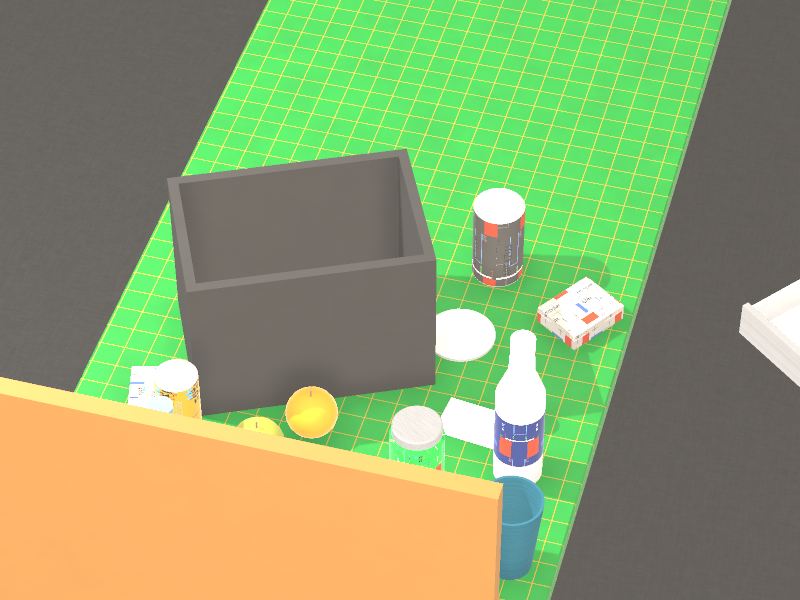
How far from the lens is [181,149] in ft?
16.044

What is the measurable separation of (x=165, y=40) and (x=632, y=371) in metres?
1.231

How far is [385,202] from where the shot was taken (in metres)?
3.295

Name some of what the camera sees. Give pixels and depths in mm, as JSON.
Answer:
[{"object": "coaster", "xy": [463, 335], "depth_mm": 3326}, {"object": "box", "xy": [469, 422], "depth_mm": 3197}]

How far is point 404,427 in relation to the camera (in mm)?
3058

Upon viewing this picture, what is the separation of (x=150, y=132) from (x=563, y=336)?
1.781 meters

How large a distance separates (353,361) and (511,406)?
0.252m

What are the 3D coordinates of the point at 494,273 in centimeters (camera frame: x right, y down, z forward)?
(12.2, -3.4, 336.9)

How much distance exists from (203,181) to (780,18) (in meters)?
2.216

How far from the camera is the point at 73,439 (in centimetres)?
252.7

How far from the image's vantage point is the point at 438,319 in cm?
334.6

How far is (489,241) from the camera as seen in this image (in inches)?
131.14

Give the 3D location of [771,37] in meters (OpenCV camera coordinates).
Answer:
(0.727, -0.514, 5.112)

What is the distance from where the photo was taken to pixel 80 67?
5.055 m

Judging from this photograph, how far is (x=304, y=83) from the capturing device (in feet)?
12.051

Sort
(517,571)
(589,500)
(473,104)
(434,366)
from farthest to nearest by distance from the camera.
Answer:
(589,500)
(473,104)
(434,366)
(517,571)

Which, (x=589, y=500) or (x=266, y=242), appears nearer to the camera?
(x=266, y=242)

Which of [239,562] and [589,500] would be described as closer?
[239,562]
